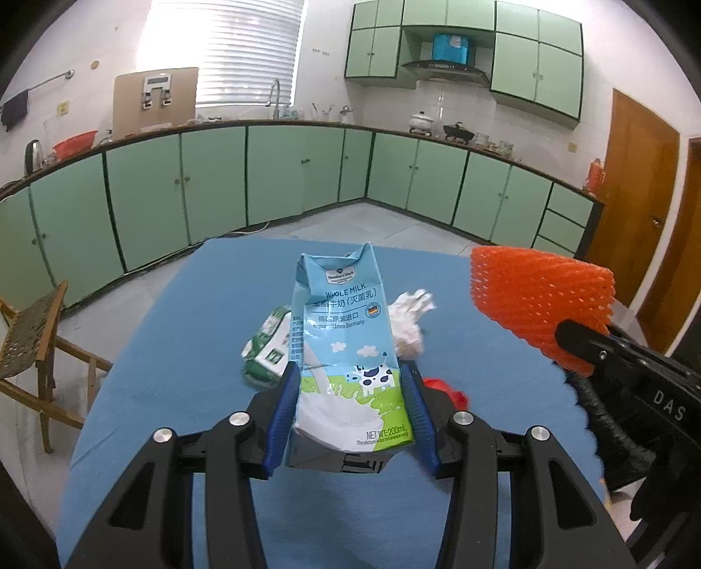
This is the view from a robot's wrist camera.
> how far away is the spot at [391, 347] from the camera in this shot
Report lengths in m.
0.12 m
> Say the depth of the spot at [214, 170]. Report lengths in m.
1.24 m
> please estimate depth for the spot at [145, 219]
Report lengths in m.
1.04 m
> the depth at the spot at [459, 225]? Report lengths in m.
2.05 m
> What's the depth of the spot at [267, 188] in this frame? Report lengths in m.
1.59 m
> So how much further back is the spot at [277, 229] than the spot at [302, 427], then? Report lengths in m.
1.68 m
